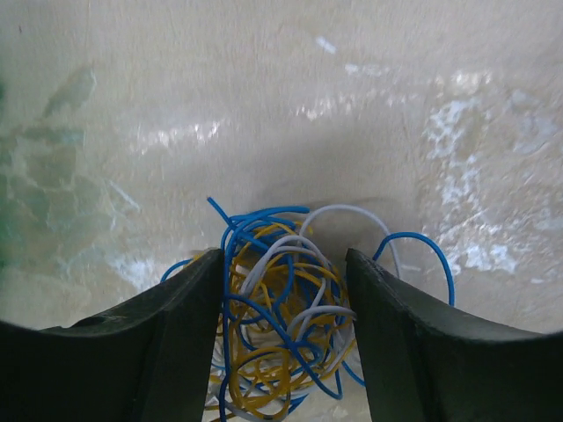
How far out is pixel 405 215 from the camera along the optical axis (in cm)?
14.7

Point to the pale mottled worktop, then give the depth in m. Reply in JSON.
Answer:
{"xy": [264, 105], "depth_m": 0.147}

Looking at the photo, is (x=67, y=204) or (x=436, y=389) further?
(x=67, y=204)

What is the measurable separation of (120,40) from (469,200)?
0.540ft

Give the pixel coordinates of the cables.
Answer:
[281,343]

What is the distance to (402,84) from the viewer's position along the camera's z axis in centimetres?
13.7

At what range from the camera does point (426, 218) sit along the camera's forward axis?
14.6 cm

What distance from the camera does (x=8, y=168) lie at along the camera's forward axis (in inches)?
6.76

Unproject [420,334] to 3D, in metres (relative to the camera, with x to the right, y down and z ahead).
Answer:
(0.026, 0.023, 0.068)

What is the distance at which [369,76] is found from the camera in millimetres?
138

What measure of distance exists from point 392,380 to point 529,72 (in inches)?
4.85

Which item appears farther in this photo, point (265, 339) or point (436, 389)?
point (265, 339)

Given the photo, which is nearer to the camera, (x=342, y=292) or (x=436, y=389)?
(x=436, y=389)

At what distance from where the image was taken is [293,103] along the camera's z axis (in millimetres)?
145

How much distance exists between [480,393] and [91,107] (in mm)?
179

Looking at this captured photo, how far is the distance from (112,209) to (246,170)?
7.1cm

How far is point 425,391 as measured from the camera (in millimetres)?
66

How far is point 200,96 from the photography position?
150 mm

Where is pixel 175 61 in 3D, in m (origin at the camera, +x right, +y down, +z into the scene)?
(-0.049, -0.067, 0.148)
